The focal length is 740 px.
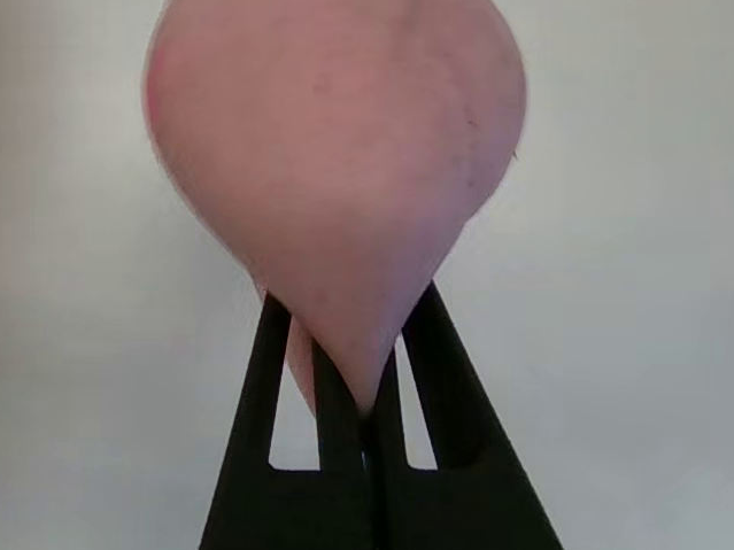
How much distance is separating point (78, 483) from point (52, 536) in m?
0.022

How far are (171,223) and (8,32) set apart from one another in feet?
0.305

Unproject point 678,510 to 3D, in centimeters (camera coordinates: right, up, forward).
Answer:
(11.8, -9.1, 30.4)

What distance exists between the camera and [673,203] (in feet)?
0.992

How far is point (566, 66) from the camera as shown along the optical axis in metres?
0.294

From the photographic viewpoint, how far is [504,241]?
291 millimetres

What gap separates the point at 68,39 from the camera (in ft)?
0.859

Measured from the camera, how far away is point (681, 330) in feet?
0.996

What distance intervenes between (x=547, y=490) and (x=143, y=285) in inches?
6.78

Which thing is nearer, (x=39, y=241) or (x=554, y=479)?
(x=39, y=241)

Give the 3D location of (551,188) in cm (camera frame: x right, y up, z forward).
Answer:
(6.9, 3.3, 29.4)

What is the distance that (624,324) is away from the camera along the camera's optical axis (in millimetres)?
300

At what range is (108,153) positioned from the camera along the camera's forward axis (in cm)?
26.5

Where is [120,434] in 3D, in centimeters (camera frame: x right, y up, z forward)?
(-9.2, -5.9, 26.7)

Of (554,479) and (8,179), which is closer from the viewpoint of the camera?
(8,179)

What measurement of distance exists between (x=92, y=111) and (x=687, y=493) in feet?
0.885

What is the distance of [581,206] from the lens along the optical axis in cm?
29.6

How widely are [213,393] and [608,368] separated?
151 mm

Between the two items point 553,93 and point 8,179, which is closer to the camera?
point 8,179

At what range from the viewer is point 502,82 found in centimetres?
28.1
